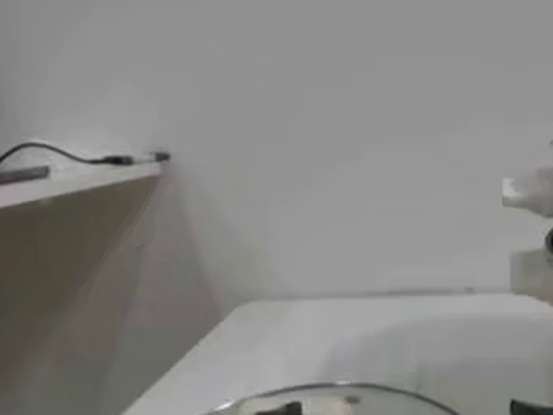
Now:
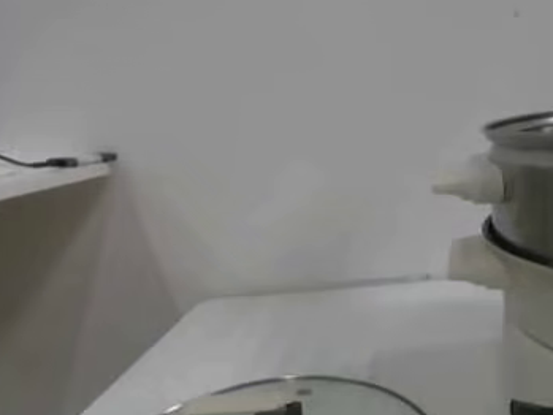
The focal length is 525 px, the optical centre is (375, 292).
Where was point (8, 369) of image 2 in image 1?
[54, 360]
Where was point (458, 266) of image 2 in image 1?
[520, 280]
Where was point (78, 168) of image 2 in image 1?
[132, 167]
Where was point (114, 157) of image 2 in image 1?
[167, 157]
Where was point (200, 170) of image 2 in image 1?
[250, 173]
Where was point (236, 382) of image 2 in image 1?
[281, 385]
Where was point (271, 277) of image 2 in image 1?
[314, 282]
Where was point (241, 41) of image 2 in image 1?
[297, 47]
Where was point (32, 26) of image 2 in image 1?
[97, 29]
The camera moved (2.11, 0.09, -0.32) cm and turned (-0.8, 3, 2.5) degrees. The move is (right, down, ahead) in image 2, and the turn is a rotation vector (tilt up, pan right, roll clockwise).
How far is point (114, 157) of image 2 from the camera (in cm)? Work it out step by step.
Same point in image 1: (167, 157)
Lens distortion: small
With the camera's turn undone = (167, 157) rotated by (0.8, -3, -2.5) degrees = (128, 156)
Parallax in x = 128 - 114 = 14 px
Pixels from centre = 128 - 375 = -247 px
Depth = (focal length × move right - pixels from centre × move ahead) / parallax = (525 × 2.11 - (-247) × (-0.32)) / 14 = (1107.75 - 79.04) / 14 = 1028.71 / 14 = 73.5 cm
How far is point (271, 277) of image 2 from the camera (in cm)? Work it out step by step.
Same point in image 1: (314, 282)
Lens distortion: small
With the camera's turn undone = (314, 282) rotated by (0.8, -3, -2.5) degrees = (285, 278)
Parallax in x = 285 - 271 = 14 px
Pixels from centre = 285 - 375 = -90 px
Depth = (focal length × move right - pixels from centre × move ahead) / parallax = (525 × 2.11 - (-90) × (-0.32)) / 14 = (1107.75 - 28.8) / 14 = 1078.95 / 14 = 77.1 cm
